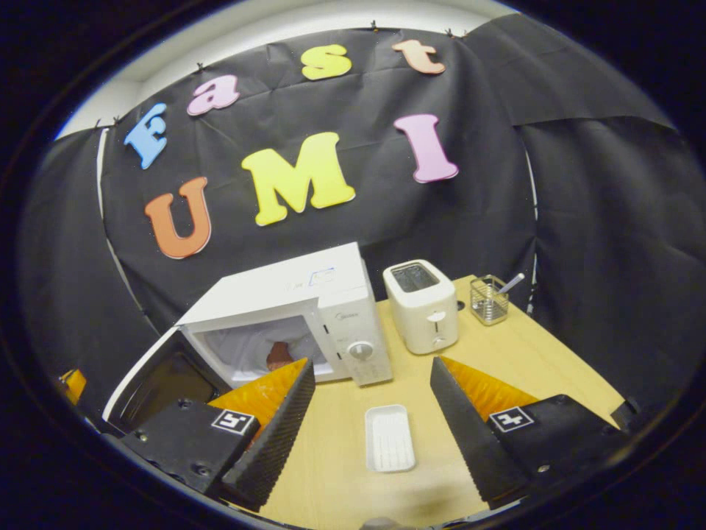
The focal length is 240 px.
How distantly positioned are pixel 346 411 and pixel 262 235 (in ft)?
2.268

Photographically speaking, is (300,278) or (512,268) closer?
(300,278)

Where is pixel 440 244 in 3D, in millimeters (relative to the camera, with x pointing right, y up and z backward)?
(323, 90, -830)

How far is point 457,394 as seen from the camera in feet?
0.289

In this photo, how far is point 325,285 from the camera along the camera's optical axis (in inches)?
15.63

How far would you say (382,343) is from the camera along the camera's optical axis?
1.240ft

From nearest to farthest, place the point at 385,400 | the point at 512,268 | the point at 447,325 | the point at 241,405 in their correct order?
the point at 241,405 < the point at 385,400 < the point at 447,325 < the point at 512,268

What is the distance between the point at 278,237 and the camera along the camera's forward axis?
81.3 centimetres

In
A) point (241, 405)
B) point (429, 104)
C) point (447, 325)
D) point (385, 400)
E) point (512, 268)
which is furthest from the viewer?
point (512, 268)

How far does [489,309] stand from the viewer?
0.492 metres

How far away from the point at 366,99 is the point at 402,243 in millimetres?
641

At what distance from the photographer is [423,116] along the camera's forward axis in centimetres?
67.9

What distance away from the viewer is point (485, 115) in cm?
65.6

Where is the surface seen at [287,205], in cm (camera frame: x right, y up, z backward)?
(-23.1, 23.8, -78.9)

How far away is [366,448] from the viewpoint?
10.21 inches

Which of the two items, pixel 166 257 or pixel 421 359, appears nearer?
pixel 421 359

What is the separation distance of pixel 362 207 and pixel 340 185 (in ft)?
0.389

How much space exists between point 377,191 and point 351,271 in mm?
464

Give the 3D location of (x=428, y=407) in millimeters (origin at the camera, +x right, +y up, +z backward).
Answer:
(133, -290, -335)

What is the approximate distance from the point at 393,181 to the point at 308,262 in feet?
1.491

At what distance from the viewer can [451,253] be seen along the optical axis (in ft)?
2.760

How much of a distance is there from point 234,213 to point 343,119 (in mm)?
553

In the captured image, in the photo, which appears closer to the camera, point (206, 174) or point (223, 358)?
point (223, 358)
